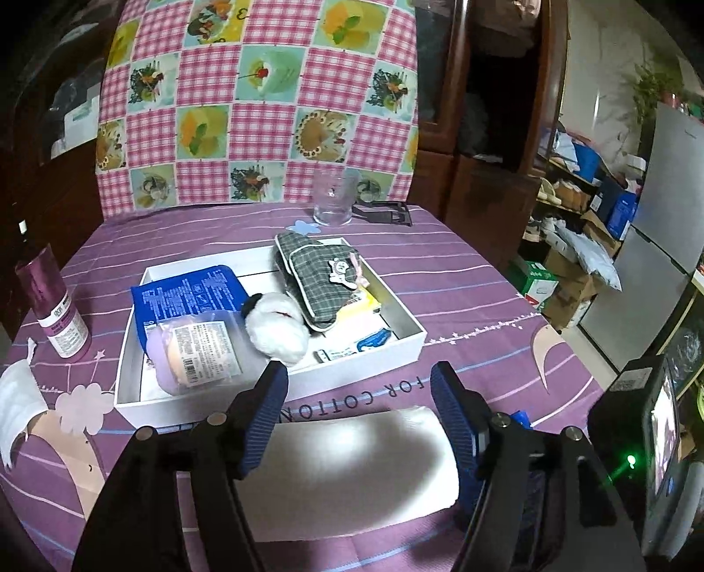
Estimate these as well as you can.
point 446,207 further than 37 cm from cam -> Yes
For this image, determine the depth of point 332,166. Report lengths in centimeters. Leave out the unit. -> 53.5
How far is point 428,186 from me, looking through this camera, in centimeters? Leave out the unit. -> 64.6
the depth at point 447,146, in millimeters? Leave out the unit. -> 587
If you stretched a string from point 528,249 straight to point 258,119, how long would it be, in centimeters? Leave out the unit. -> 116.9
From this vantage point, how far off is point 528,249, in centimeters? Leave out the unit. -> 104.9
